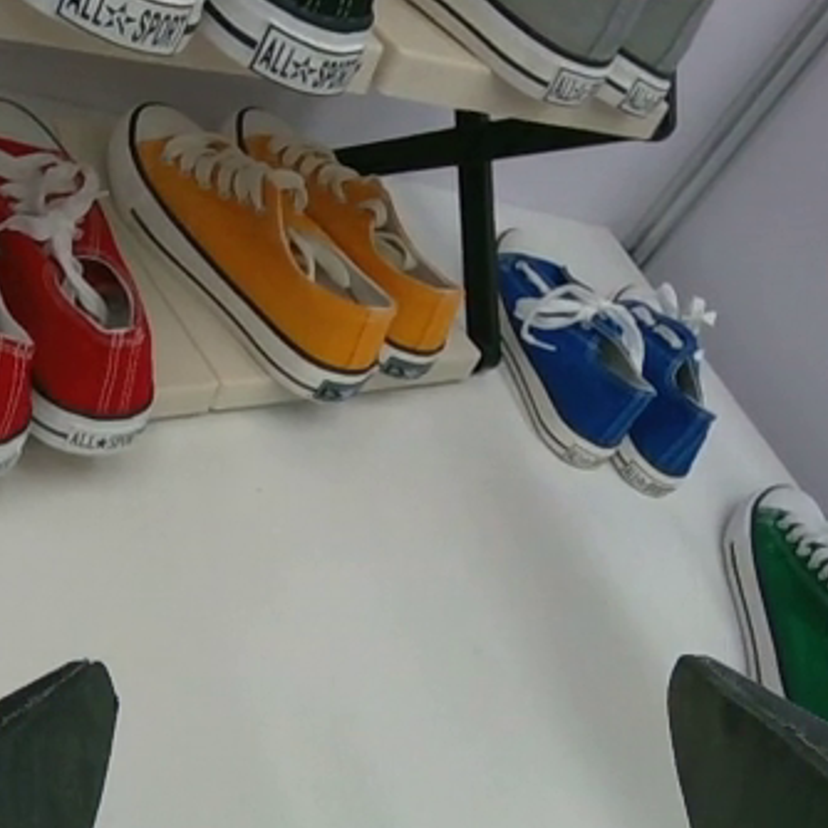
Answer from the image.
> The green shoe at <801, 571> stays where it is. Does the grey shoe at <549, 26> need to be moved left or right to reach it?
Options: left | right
right
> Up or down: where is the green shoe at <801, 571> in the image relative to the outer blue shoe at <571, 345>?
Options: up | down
down
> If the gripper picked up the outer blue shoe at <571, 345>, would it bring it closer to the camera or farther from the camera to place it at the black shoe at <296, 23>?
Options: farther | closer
closer
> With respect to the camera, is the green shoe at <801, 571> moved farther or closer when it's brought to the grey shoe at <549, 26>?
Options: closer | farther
closer
